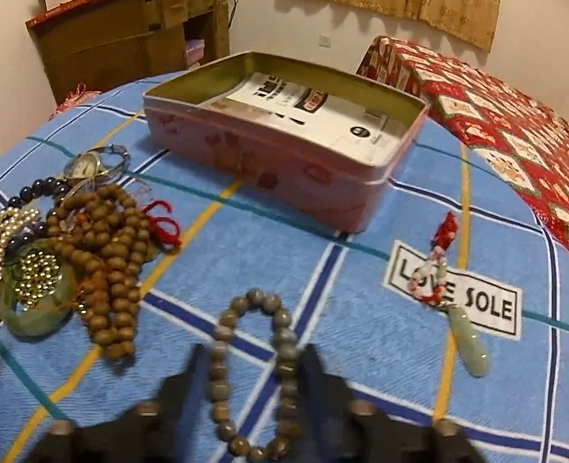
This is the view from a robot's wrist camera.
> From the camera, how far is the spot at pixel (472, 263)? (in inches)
Around 6.4 in.
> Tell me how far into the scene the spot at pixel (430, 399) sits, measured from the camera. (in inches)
Its depth is about 4.2 in.
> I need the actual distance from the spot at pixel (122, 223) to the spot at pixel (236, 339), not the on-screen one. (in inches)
~3.3 in
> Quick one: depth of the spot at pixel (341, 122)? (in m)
0.266 m, roughly.
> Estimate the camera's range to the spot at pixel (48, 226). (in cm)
It's 12.7 cm away.
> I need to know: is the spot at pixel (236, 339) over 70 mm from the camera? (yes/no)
Yes.
